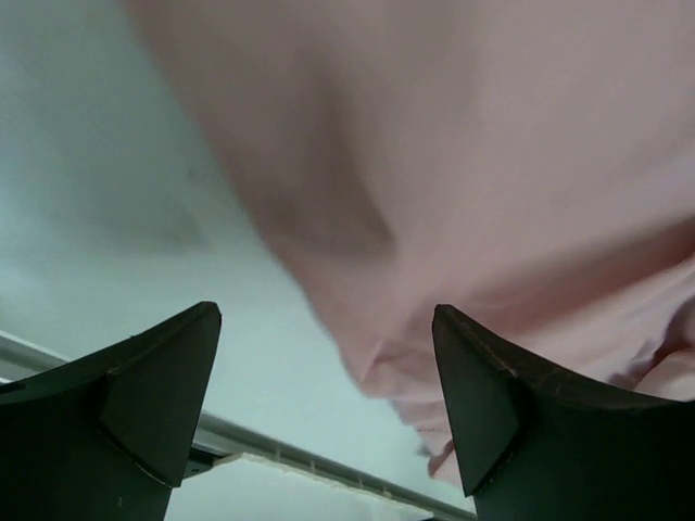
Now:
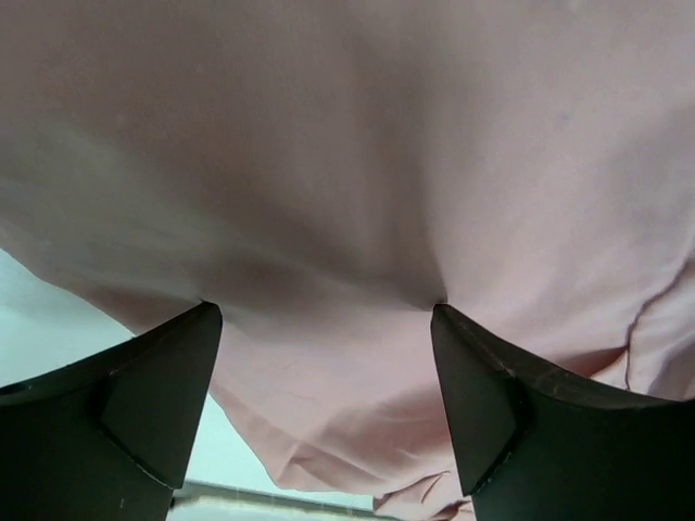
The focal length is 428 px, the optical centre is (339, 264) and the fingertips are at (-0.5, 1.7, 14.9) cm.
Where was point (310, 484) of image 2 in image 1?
[398, 384]
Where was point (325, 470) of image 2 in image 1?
[414, 367]
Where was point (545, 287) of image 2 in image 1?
out of view
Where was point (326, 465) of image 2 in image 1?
[415, 362]
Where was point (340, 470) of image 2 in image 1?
[431, 366]
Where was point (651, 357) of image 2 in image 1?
out of view
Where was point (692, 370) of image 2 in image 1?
out of view
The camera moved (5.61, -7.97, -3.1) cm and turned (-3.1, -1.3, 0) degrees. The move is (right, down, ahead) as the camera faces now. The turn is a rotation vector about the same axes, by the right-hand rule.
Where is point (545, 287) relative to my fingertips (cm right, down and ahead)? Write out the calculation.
In image 1: out of view, so can't triangulate
Estimated depth ≈ 16.0 cm
Right of the camera = (x - centre x) × depth / focal length = (545 - 339) × 16.0 / 428 = 7.7 cm
Down from the camera = (y - centre y) × depth / focal length = (287 - 264) × 16.0 / 428 = 0.9 cm
Offset = (right, down, depth) - fingertips = (7.7, 0.9, 16.0) - (-0.5, 1.7, 14.9) = (8.2, -0.8, 1.1) cm
Would the fingertips close on that exact spot? no
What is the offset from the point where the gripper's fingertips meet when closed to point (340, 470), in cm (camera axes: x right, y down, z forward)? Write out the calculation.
In image 1: (431, 366)
Lens distortion: small
Without the rotation = (431, 366) rotated by (3.1, 1.3, 0) degrees = (440, 342)
Parallax in y = 342 - 470 = -128 px
Pixels from centre = 342 - 264 = 78 px
Depth = (focal length × move down - pixels from centre × move ahead) / parallax = (428 × (-7.97) - 78 × (-3.1)) / (-128) = (-3411.16 - (-241.8)) / (-128) = -3169.36 / (-128) = 24.8 cm
Right of the camera = (x - centre x) × depth / focal length = (340 - 339) × 24.8 / 428 = 0.1 cm
Down from the camera = (y - centre y) × depth / focal length = (470 - 264) × 24.8 / 428 = 11.9 cm
Offset = (right, down, depth) - fingertips = (0.1, 11.9, 24.8) - (-0.5, 1.7, 14.9) = (0.6, 10.2, 9.9) cm
Would the fingertips close on that exact spot? no
